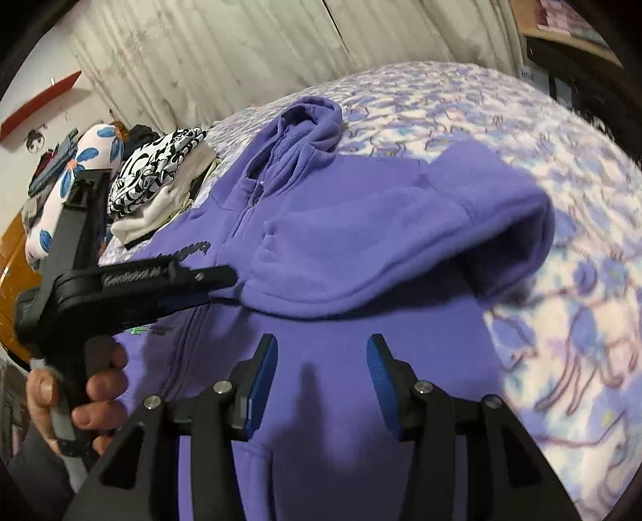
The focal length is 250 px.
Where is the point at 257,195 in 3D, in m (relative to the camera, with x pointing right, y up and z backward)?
(-0.097, 0.120, -0.344)

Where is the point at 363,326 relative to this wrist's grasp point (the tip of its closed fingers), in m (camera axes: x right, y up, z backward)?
(0.027, 0.003, -0.031)

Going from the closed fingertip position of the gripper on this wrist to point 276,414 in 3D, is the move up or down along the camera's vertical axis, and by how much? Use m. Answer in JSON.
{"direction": "down", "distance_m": 0.052}

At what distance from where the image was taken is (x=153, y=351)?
0.212 m

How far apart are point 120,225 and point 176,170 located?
21.4cm

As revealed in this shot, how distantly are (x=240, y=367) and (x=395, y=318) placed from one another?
10.6 cm

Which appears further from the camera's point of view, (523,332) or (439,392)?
(523,332)

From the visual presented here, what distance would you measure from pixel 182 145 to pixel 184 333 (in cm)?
47.5

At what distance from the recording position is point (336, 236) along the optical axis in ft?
0.632

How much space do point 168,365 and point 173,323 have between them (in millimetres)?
53

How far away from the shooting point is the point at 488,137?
26.6cm

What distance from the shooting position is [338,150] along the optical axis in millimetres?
357

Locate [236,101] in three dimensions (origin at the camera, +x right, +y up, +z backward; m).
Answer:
(-0.488, 0.988, -1.076)

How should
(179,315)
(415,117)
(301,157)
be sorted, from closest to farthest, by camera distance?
(179,315) < (301,157) < (415,117)

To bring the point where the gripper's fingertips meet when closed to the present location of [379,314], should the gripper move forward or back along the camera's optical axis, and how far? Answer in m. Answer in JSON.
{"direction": "forward", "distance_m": 0.033}

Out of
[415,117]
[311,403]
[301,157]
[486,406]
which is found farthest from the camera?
[415,117]

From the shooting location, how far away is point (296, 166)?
1.063 ft

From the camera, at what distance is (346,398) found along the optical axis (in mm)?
132

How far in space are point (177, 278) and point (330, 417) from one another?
119 millimetres

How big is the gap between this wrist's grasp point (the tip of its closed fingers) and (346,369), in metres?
0.030

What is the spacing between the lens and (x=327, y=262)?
0.188 m

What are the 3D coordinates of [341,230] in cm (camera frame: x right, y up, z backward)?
(1.5, 3.6, -19.2)

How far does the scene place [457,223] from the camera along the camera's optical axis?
121mm

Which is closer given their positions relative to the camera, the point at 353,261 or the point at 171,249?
the point at 353,261

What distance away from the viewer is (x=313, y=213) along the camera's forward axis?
22.5 centimetres

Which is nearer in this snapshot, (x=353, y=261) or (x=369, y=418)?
(x=369, y=418)

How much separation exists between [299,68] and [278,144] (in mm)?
959
